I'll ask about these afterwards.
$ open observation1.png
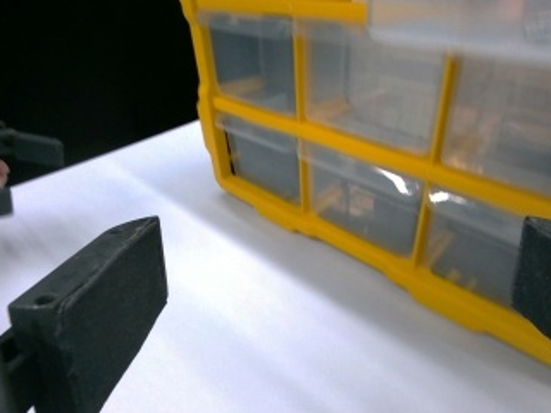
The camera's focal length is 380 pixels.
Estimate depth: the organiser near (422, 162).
0.246 metres
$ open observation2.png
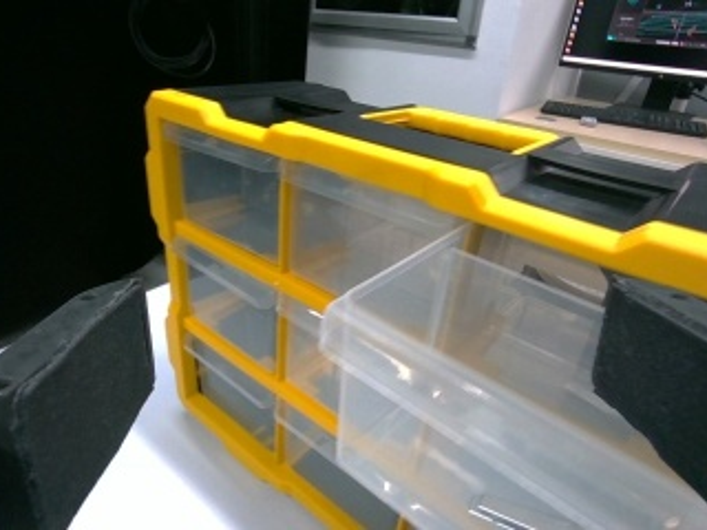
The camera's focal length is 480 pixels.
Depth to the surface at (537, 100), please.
1.554 metres
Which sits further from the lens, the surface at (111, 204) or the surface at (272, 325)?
the surface at (111, 204)
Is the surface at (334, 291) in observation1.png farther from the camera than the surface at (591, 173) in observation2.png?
yep
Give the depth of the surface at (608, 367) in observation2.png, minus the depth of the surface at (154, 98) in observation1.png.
-1.177 metres
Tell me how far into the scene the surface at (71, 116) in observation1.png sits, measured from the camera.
1.117 metres
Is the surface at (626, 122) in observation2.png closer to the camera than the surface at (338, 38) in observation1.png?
nope
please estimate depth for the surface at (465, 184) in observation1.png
0.227 metres
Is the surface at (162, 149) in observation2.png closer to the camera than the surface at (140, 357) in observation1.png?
nope
